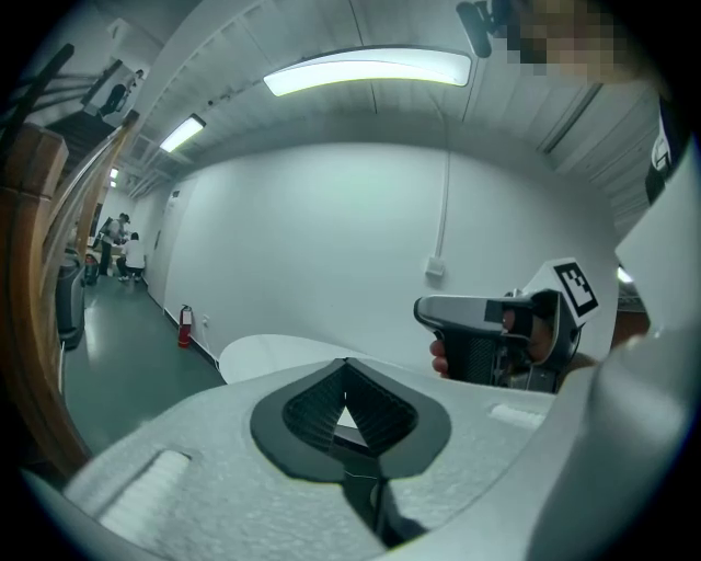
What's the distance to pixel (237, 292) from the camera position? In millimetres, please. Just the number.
1237

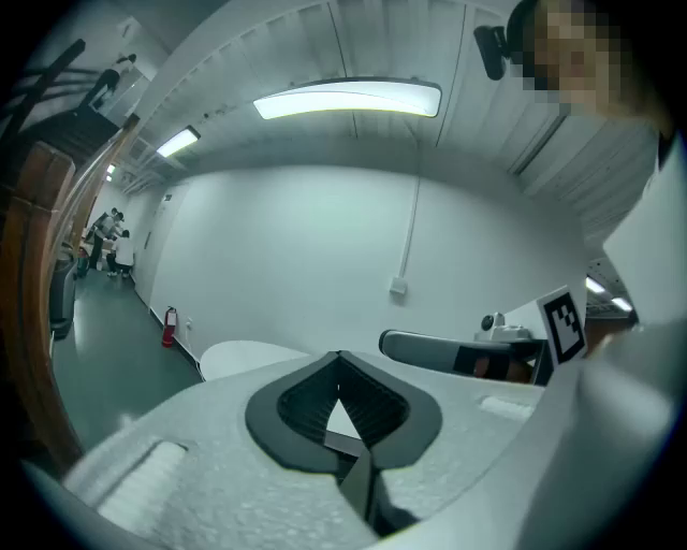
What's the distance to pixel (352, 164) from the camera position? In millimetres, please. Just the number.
1220

